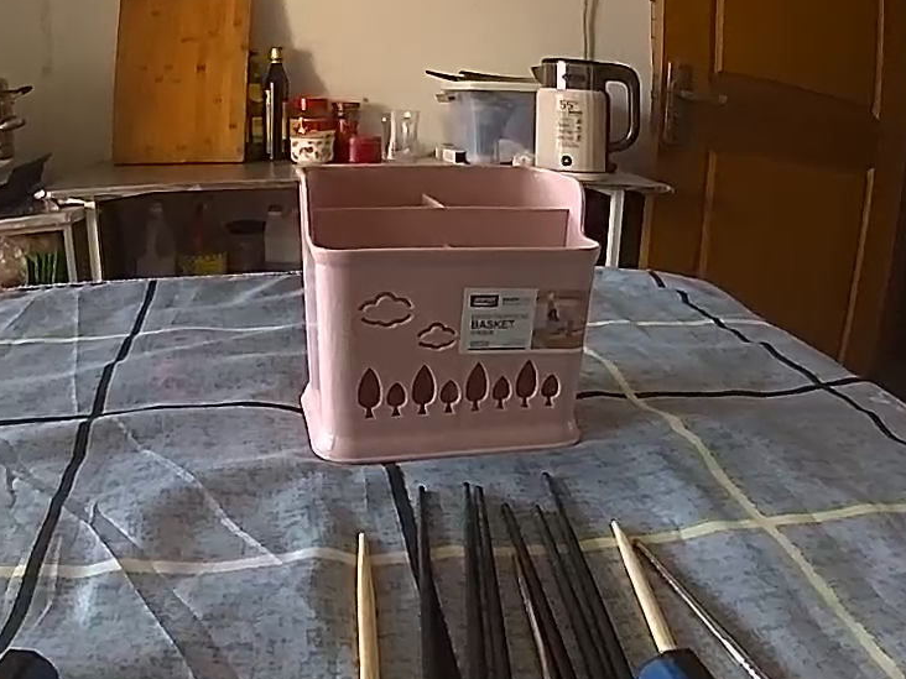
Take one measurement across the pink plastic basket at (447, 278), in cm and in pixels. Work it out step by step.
Real span ≈ 14.5 cm
Edges: (305, 314), (586, 312)
Span in pixels = √((586 - 305)² + (314 - 312)²) = 281 px
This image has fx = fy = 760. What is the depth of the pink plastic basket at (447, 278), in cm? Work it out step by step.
Depth = focal length · real span / span in pixels = 760 · 14.5 / 281 = 39.2 cm
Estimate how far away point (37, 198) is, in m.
1.257
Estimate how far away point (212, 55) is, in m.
1.539
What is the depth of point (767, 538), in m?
0.315
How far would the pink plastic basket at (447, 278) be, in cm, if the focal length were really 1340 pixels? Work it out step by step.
Depth = focal length · real span / span in pixels = 1340 · 14.5 / 281 = 69.1 cm
